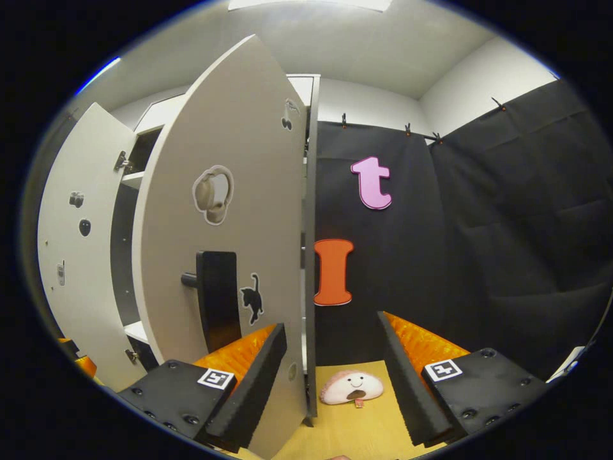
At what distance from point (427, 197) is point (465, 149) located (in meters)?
0.388

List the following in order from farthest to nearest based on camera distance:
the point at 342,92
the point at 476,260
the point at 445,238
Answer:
the point at 342,92 → the point at 445,238 → the point at 476,260

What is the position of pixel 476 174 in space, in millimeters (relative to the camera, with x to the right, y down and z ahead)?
(800, -310, 688)

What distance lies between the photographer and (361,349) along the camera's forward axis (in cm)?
79.3

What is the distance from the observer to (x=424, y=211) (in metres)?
0.866

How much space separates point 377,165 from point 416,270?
0.602 meters

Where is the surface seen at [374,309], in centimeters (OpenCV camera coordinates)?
(30.1, 40.7, 81.9)

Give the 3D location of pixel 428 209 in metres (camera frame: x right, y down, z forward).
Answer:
(0.590, -0.119, 0.867)

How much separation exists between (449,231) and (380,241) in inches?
14.93

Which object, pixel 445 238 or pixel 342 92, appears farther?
pixel 342 92

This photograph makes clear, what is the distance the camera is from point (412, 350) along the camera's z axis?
8.3 cm

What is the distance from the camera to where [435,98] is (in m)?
1.259

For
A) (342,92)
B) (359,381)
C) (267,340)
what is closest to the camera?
(267,340)

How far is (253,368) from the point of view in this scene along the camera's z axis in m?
0.081

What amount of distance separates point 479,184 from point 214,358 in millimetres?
1088

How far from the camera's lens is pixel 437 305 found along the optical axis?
2.585 ft

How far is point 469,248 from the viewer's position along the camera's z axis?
717mm

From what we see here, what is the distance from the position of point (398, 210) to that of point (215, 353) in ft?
3.076

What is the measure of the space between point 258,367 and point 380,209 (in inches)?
35.15

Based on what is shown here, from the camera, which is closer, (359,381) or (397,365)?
(397,365)

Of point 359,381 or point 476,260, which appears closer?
point 359,381

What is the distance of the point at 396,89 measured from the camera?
58.61 inches

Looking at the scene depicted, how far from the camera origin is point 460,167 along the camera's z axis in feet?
2.554
